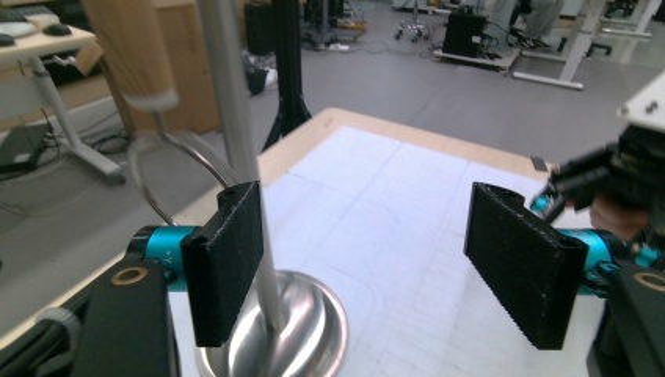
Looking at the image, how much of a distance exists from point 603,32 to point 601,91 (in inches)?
47.89

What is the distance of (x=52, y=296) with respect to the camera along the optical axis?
42.18 inches

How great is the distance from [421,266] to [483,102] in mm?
2290

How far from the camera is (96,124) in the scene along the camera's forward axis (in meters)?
1.978

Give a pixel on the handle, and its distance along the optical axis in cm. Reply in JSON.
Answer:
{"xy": [129, 47], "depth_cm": 12.2}

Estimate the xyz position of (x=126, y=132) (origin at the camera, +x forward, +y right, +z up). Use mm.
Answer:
(1915, -1169, 317)

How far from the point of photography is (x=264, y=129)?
203.6 cm

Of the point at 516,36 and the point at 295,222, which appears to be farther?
the point at 516,36

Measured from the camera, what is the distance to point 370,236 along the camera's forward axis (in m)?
0.454

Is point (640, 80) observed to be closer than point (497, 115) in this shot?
No

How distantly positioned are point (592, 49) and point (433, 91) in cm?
209.0

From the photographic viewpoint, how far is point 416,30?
3650 millimetres

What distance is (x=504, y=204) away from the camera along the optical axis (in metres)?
0.084

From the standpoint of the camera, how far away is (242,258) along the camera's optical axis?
86 mm

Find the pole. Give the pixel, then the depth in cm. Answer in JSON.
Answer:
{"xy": [236, 118], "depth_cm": 18.1}

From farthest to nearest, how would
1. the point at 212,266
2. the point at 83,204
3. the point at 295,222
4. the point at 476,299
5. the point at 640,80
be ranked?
the point at 640,80
the point at 83,204
the point at 295,222
the point at 476,299
the point at 212,266

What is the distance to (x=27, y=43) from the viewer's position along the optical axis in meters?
1.129

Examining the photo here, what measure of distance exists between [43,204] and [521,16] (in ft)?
12.923

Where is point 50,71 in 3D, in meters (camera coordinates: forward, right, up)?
(1.988, -1.660, 0.690)
